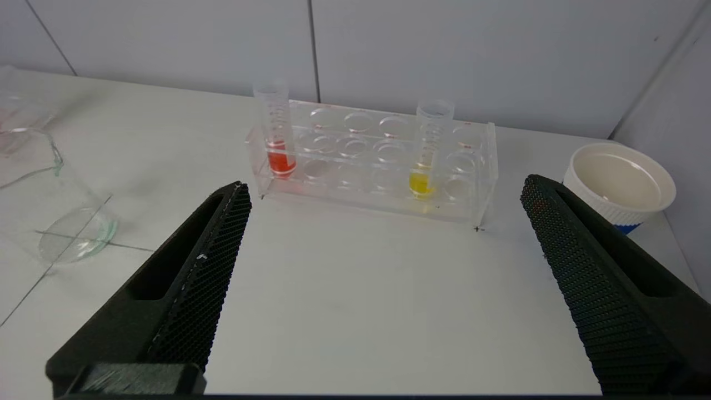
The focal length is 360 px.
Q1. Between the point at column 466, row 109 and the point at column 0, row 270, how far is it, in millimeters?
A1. About 537 millimetres.

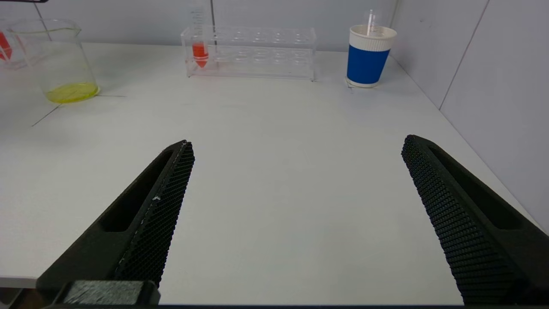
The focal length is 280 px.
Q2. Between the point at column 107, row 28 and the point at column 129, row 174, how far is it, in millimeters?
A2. About 525 millimetres.

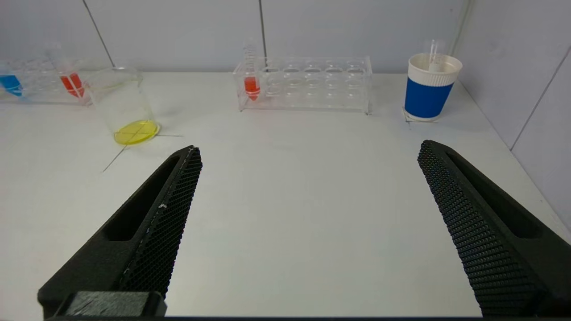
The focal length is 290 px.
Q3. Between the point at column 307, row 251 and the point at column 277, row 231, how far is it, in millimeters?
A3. About 43 millimetres.

